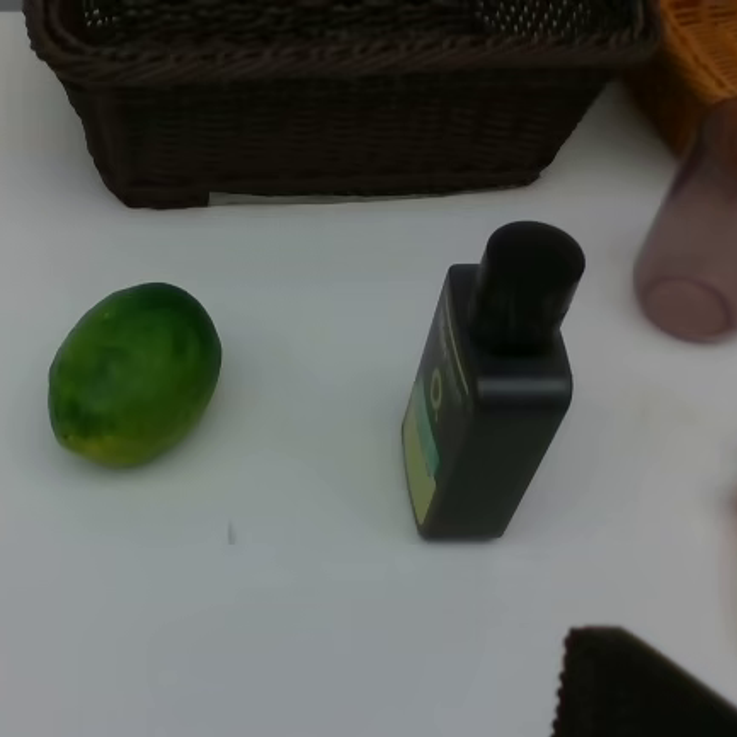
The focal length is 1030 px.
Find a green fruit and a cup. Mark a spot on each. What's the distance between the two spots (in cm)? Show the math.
Green fruit: pixel (133, 373), depth: about 39.2 cm
Cup: pixel (702, 239), depth: about 45.9 cm
Difference in the image plane: about 25.2 cm
Depth difference = 45.9 - 39.2 = 6.7 cm
Total distance = sqrt(difference in the image plane^2 + depth difference^2) = sqrt(25.2^2 + 6.7^2) = 26.1 cm
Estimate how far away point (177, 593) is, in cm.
41.0
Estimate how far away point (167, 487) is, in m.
0.438
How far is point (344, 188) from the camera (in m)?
0.532
